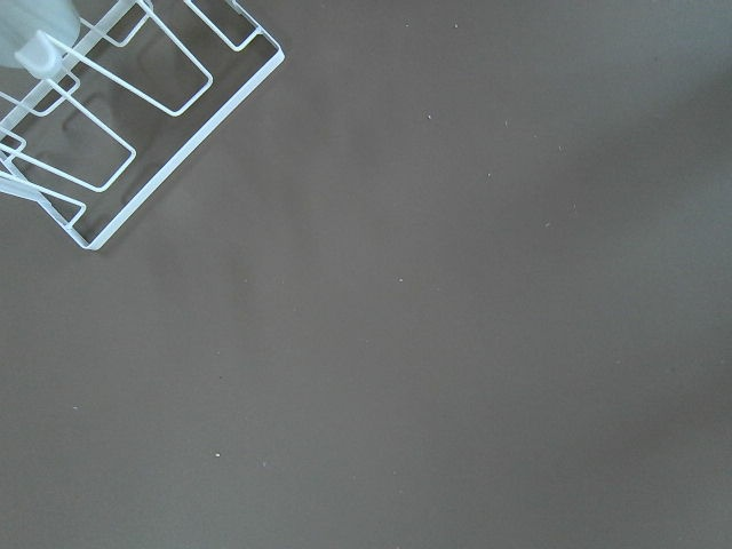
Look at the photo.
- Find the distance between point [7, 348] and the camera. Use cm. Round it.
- 44 centimeters.
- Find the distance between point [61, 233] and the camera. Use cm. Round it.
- 44 centimeters.
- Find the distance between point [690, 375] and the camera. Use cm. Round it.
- 40 centimeters.
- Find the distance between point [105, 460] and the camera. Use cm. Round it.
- 43 centimeters.
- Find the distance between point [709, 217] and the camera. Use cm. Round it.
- 41 centimeters.
